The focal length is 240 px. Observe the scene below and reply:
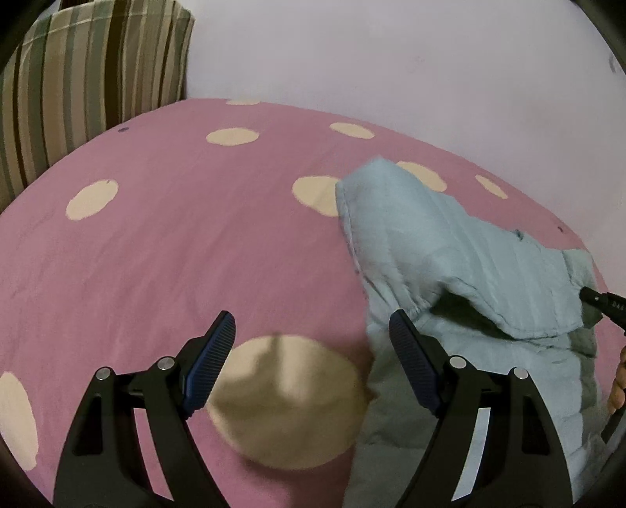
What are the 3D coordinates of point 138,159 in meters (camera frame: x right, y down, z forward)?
(-0.308, -0.163, 0.323)

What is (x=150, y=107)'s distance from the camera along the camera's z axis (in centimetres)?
55.7

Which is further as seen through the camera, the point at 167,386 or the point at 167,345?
the point at 167,345

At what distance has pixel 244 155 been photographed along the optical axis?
1.182 feet

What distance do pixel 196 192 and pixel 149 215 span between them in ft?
0.227

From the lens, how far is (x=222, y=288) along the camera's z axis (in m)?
0.188

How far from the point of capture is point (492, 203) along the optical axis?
0.426 metres

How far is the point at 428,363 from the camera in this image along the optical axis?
70 mm

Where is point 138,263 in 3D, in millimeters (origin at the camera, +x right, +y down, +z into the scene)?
(-165, 13, 185)

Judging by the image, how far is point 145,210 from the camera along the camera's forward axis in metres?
0.239

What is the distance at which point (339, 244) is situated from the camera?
25.4cm

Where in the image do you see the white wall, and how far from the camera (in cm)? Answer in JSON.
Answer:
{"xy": [391, 59], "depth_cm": 47.3}

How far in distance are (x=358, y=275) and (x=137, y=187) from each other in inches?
12.46

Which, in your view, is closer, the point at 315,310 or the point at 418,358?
the point at 418,358

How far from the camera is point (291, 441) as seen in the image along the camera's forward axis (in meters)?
0.114

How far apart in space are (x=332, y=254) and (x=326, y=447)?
0.581 ft

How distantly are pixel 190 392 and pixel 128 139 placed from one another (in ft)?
1.918

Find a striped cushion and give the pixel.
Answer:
(78, 78)

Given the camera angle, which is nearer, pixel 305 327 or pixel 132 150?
pixel 305 327
